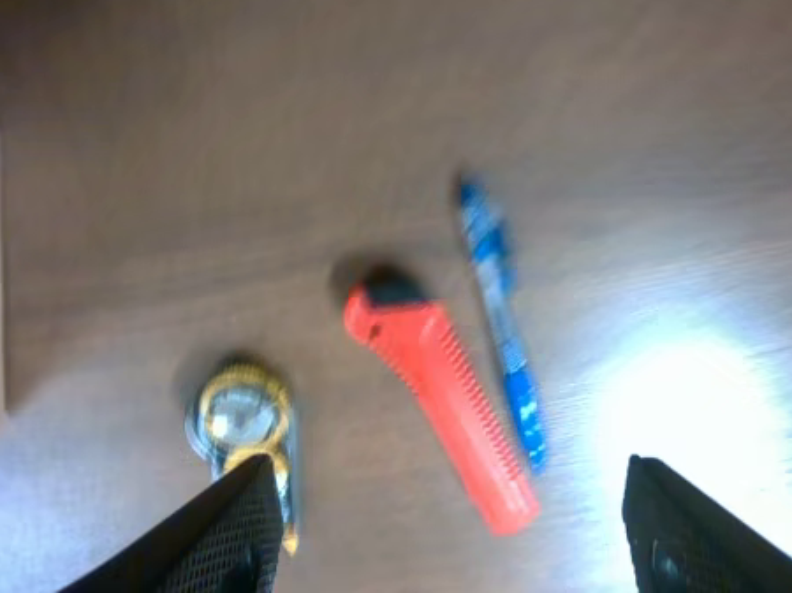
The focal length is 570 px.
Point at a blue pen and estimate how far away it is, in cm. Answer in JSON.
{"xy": [483, 217], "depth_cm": 24.5}
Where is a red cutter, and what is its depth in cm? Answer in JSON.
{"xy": [396, 321], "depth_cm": 24.3}
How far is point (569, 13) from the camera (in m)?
0.231
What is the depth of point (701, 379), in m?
0.276
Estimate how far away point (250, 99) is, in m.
0.232
